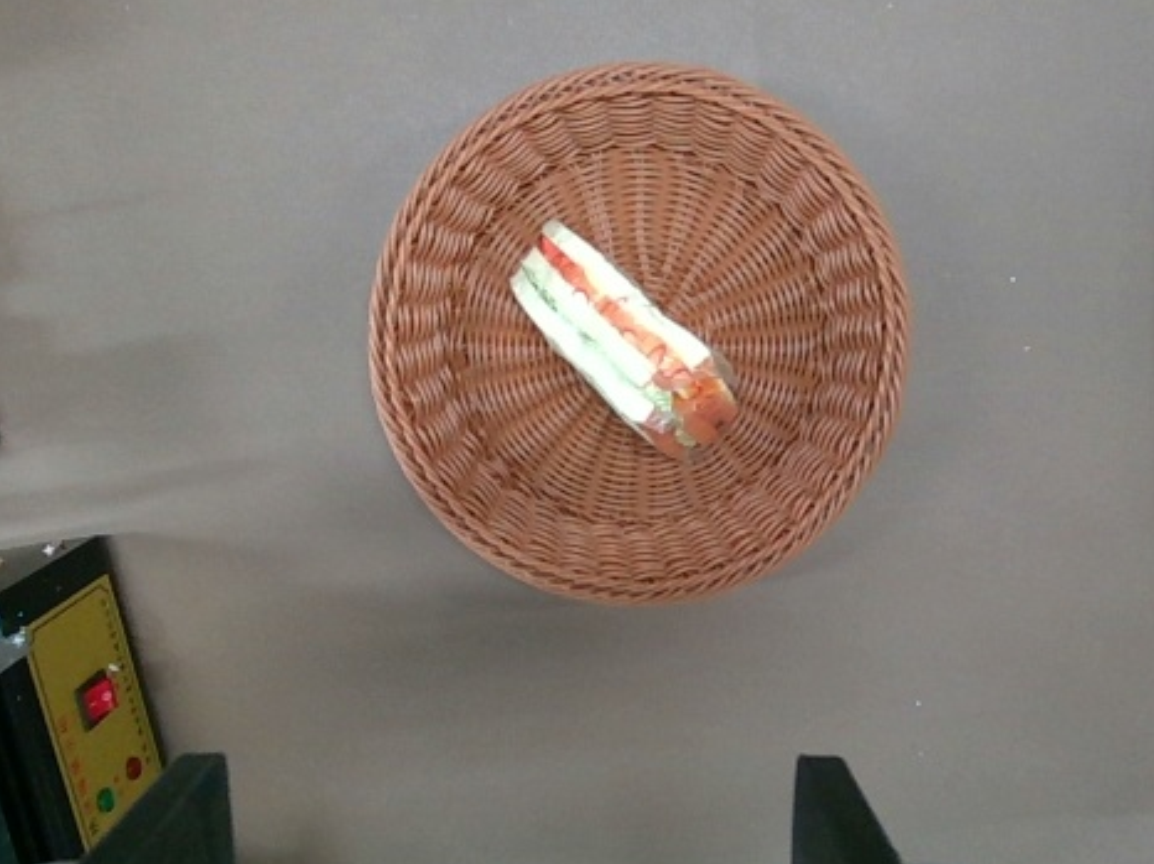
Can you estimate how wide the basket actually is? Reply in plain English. Somewhere near 29.1 centimeters.
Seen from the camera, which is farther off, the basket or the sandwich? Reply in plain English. That would be the basket.
